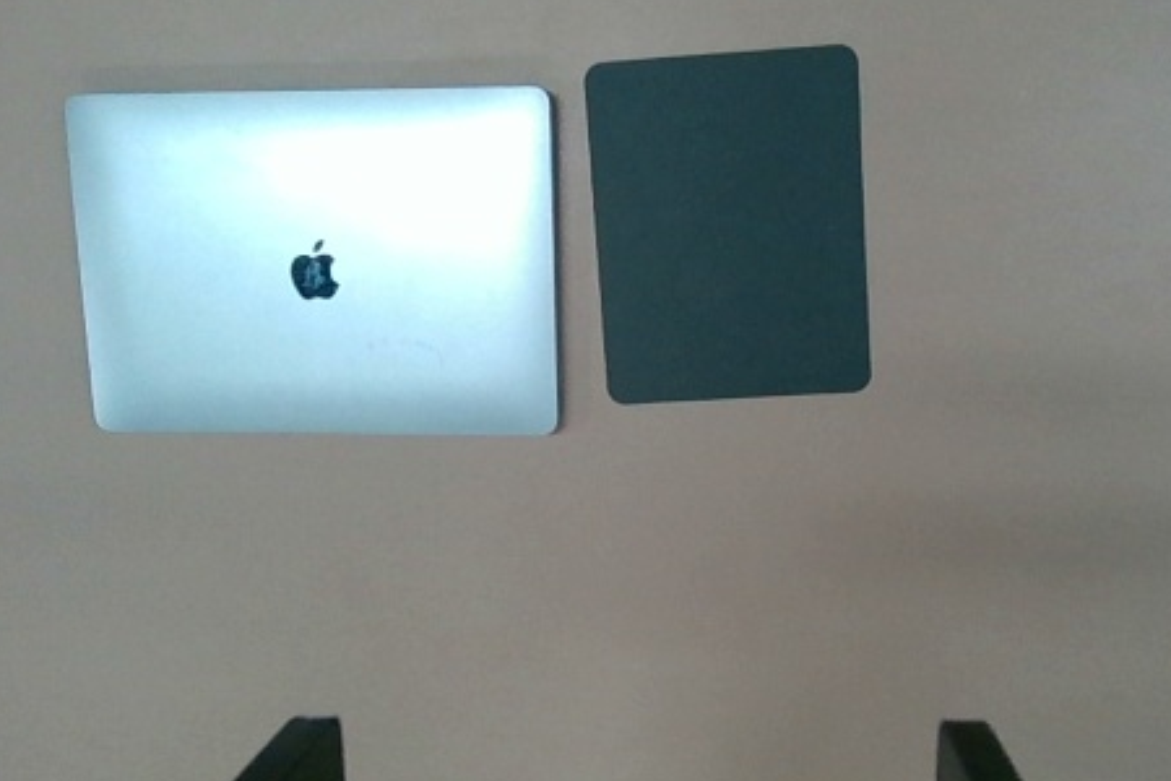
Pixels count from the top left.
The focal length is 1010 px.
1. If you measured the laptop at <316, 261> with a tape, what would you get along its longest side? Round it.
Somewhere around 0.31 m.
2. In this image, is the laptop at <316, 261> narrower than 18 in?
Yes.
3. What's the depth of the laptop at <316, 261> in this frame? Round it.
I'd say 0.63 m.
